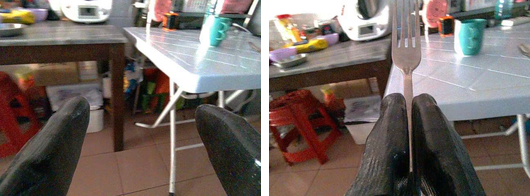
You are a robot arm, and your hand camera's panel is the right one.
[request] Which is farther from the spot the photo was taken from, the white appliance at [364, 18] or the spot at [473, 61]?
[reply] white appliance at [364, 18]
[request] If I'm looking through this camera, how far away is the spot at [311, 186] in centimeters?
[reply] 97.6
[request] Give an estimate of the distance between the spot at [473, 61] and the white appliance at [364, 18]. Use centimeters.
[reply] 76.4
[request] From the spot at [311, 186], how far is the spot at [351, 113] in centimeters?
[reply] 48.8
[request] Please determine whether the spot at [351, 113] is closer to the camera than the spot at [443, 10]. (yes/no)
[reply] No
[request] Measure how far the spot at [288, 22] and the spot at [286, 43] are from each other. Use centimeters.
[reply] 14.7
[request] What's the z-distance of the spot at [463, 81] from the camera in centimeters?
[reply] 35.0
